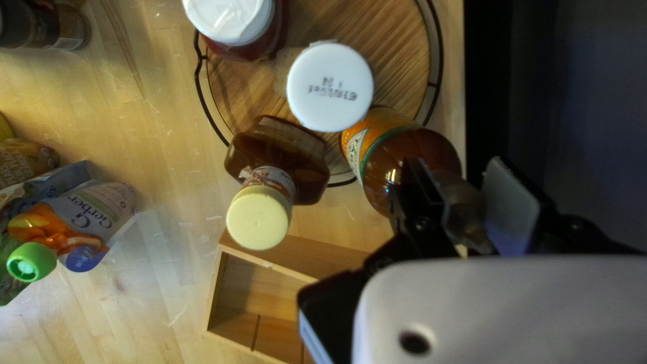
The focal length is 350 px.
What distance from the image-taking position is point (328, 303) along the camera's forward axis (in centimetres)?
10.3

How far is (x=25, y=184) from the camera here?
326 millimetres

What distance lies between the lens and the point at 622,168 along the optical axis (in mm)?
401

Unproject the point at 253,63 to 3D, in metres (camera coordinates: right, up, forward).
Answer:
(-0.064, 0.115, 0.361)

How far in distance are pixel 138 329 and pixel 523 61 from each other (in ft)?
2.257

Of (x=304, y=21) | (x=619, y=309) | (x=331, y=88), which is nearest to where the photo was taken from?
(x=619, y=309)

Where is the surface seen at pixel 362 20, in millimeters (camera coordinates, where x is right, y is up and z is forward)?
(45, 154, 349)

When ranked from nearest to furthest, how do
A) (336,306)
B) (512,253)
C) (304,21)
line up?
1. (336,306)
2. (512,253)
3. (304,21)

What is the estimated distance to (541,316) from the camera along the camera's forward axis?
72 millimetres

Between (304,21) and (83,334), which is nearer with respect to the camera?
(304,21)

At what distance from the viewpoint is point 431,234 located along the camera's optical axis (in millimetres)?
118

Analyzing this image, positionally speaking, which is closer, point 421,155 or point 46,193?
point 421,155

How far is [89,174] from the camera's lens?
0.421 meters

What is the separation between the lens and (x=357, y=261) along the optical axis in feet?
1.418

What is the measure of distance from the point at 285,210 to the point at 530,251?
0.114 m

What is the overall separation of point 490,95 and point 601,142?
0.207 metres

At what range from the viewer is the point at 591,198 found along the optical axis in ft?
1.475

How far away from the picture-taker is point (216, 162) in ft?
1.378

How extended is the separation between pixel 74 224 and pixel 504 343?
1.260ft

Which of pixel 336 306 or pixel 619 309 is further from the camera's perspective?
pixel 336 306

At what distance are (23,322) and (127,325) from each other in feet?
0.461

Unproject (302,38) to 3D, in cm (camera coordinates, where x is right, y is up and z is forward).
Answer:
(-1.4, 13.8, 35.4)

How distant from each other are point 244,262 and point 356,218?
0.153m
